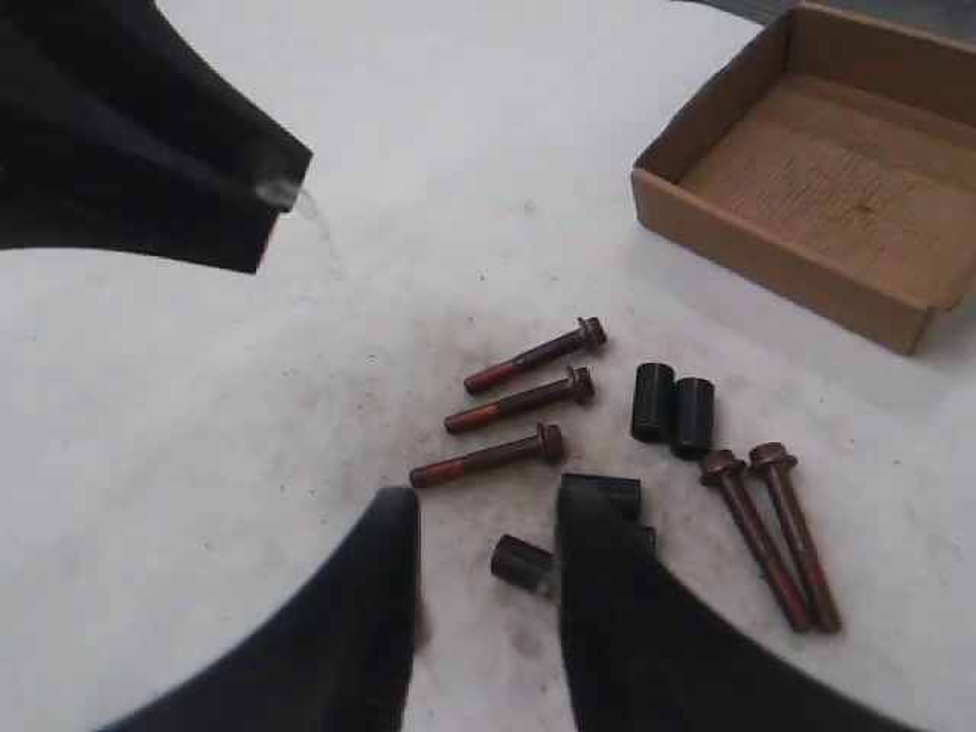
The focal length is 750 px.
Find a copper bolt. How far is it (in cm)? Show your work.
Location: (546, 446)
Edge pixels: (433, 464), (563, 440)
Size in the image = sqrt((563 - 433)^2 + (464 - 440)^2) = 132 px
Real size: about 6.3 cm
Distance from the camera = focal length * real size / size in the image = 750 * 6.3 / 132 = 35.8 cm
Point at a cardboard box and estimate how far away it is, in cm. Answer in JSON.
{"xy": [815, 168], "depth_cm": 40.6}
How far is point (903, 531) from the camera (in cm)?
30.2
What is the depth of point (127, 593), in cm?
36.0
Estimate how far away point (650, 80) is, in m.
0.475
